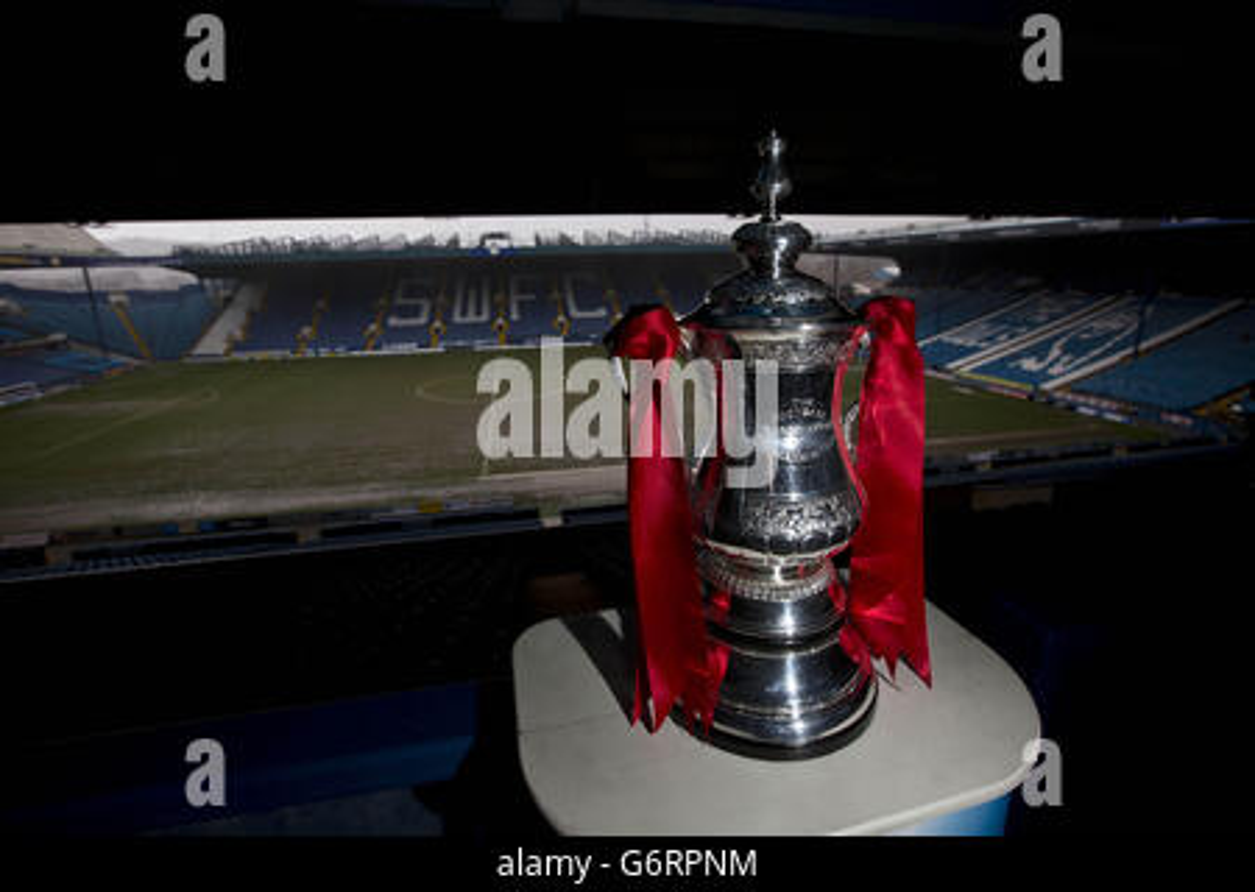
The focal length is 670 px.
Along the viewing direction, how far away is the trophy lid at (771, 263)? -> Roughly 796 mm
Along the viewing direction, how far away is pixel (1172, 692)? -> Roughly 1089 mm
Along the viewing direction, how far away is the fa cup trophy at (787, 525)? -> Roughly 813 mm
